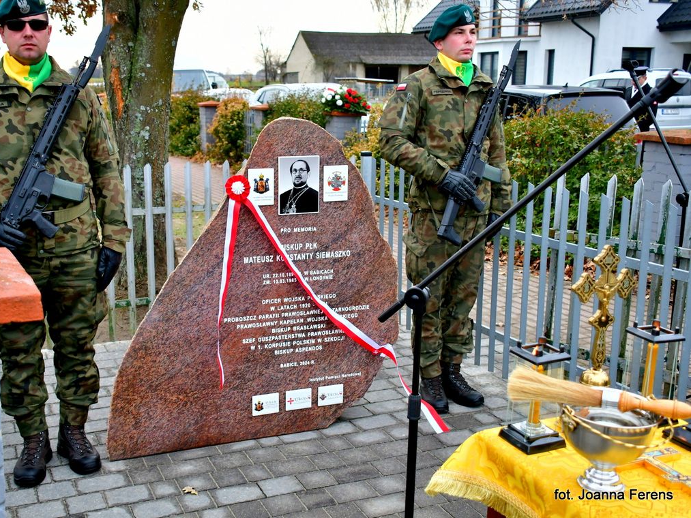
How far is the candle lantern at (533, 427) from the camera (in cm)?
254.1
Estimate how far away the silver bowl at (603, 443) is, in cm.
215.4
